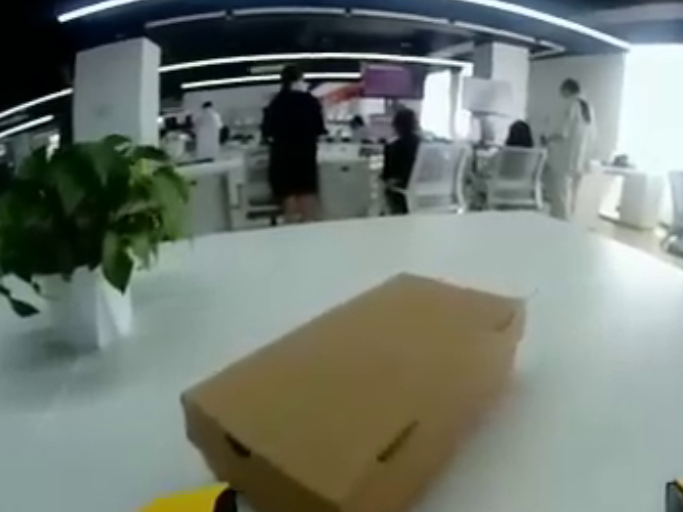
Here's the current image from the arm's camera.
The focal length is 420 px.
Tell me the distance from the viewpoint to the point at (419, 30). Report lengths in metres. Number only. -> 5.56
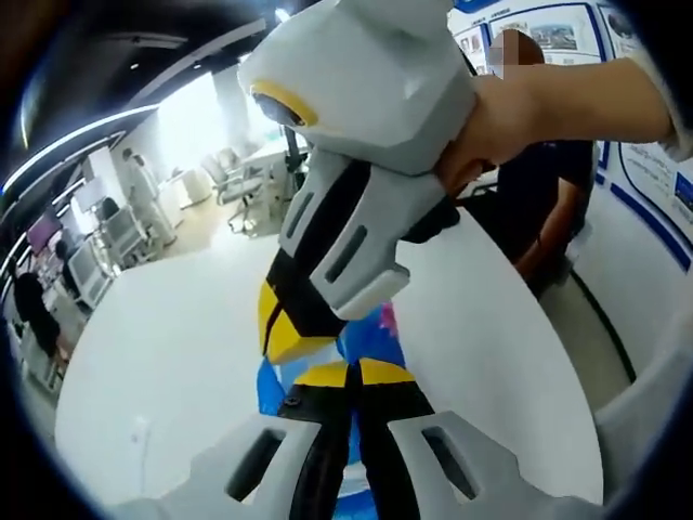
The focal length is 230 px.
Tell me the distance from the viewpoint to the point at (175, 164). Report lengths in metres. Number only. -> 3.27
